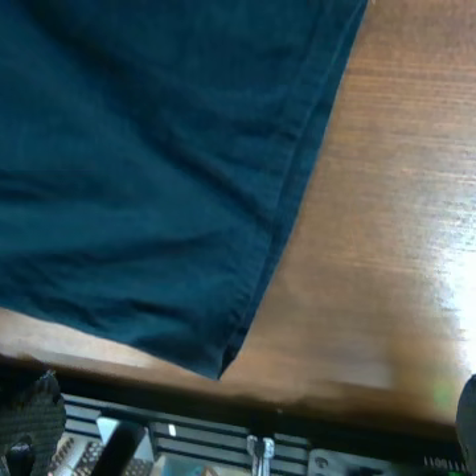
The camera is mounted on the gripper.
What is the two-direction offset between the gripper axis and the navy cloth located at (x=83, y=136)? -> 10.4 centimeters left, 2.1 centimeters up
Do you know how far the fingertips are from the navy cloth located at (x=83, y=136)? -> 20.6 centimeters
